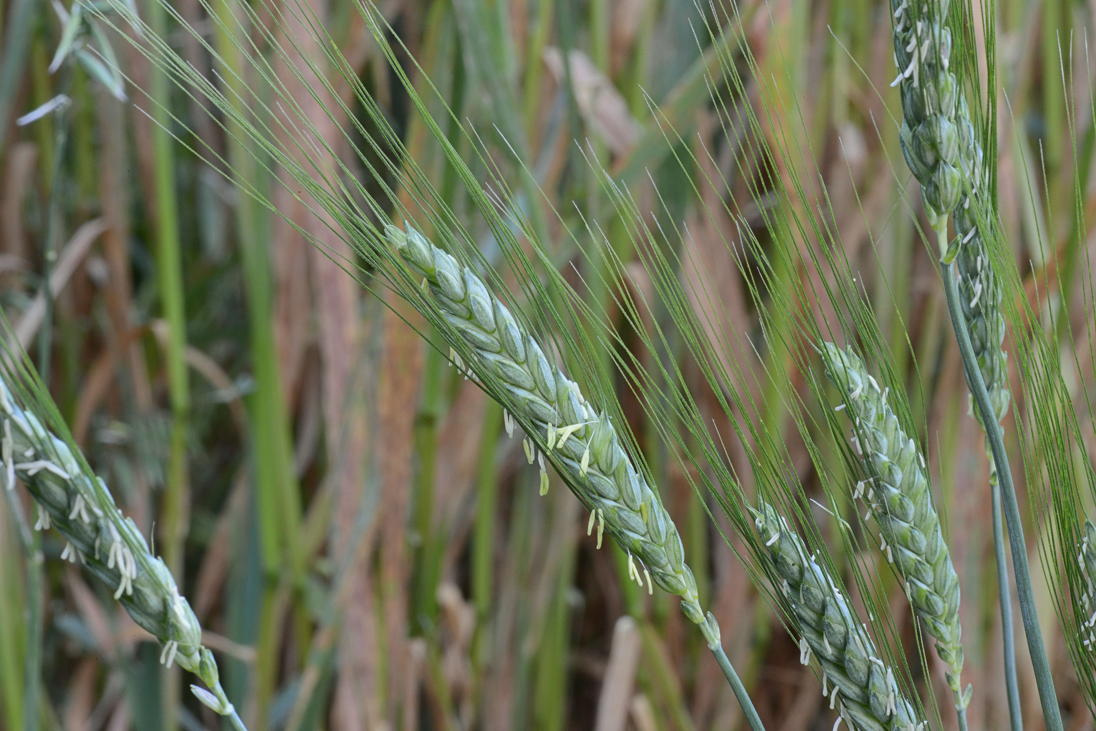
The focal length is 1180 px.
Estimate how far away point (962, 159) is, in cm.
19.7
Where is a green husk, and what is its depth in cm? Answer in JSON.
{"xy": [557, 420], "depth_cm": 18.9}
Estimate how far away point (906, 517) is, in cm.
20.1
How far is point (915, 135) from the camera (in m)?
0.197
